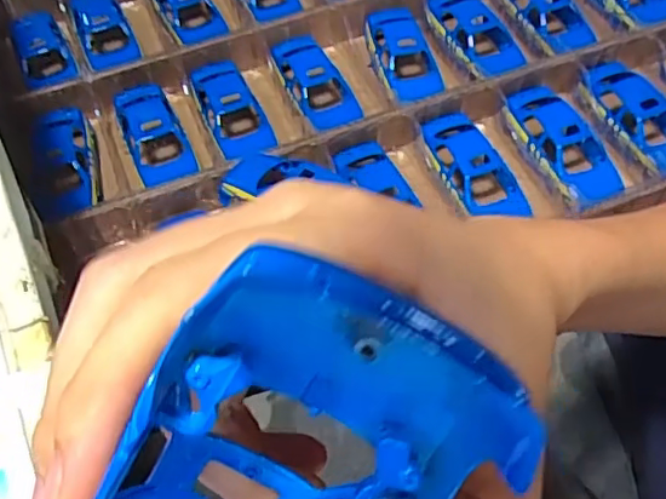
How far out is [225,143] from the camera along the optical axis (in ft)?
1.889

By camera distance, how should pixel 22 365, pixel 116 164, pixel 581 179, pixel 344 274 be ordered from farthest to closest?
pixel 116 164, pixel 581 179, pixel 22 365, pixel 344 274

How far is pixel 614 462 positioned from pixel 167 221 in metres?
0.375

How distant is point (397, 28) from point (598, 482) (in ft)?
1.461

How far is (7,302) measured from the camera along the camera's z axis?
264 mm

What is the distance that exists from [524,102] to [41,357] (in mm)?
476

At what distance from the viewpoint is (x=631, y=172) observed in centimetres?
58.7

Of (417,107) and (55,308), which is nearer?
(55,308)

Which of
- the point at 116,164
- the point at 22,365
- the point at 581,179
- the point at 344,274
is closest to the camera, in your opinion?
the point at 344,274

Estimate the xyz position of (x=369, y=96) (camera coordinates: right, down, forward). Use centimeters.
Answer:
(3.5, -14.3, 64.8)

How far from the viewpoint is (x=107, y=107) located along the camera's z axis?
62.9cm

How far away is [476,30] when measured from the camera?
0.651 m

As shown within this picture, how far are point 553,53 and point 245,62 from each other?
11.32 inches

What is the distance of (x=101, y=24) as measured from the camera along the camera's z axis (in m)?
0.666

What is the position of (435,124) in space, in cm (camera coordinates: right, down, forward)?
(8.7, -10.6, 58.5)

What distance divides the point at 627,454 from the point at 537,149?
0.278 metres

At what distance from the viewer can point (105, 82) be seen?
613 mm

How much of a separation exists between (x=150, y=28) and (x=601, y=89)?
43.6 centimetres

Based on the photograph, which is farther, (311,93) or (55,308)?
(311,93)

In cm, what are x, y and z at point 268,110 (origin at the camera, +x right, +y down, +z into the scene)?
(-6.2, -13.3, 66.4)

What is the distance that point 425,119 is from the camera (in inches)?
23.11

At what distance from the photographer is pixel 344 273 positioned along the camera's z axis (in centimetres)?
10.4

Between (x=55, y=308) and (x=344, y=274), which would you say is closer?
(x=344, y=274)
